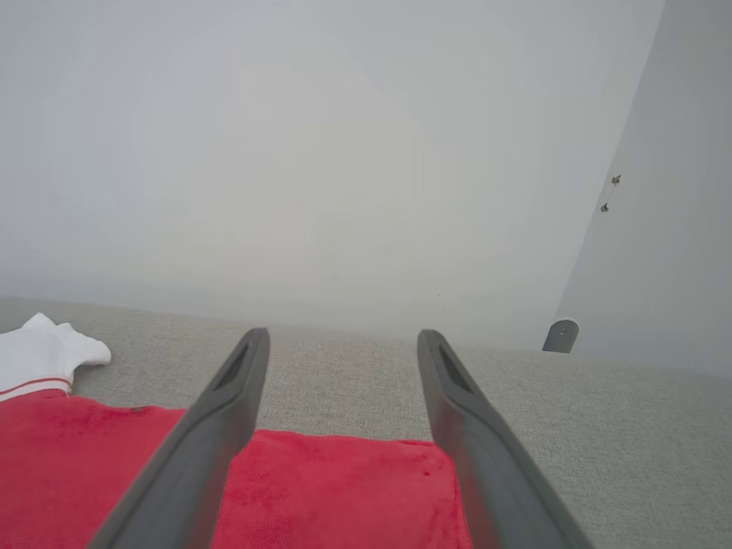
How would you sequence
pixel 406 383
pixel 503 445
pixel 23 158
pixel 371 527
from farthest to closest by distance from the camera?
pixel 23 158 > pixel 406 383 > pixel 371 527 > pixel 503 445

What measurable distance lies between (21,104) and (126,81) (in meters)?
0.146

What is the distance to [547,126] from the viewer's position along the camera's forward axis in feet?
1.389

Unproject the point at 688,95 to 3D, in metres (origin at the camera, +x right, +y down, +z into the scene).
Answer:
(0.339, -0.188, 0.406)

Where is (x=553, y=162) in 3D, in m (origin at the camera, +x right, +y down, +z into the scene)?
(0.213, -0.129, 0.445)

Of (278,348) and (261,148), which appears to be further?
(261,148)

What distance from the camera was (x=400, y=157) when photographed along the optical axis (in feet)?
1.480

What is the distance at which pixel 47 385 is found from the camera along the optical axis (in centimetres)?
25.3

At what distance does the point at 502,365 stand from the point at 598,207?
0.261 metres

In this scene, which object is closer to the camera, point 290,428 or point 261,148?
point 290,428

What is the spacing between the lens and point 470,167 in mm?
454

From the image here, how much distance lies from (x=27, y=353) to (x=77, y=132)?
0.299 m

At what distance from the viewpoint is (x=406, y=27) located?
1.234ft

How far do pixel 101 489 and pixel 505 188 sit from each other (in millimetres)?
469

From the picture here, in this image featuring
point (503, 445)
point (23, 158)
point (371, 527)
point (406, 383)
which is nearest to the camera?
point (503, 445)

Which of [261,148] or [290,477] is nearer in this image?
[290,477]

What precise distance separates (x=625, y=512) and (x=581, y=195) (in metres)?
0.348

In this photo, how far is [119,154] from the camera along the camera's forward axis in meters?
0.444

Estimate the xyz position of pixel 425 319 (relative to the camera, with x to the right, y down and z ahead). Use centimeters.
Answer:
(8.7, 6.7, 56.4)

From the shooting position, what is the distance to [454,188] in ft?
1.538

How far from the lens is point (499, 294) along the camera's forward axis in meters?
0.538

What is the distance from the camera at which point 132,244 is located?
49.9 centimetres

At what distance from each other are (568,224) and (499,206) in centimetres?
8.8
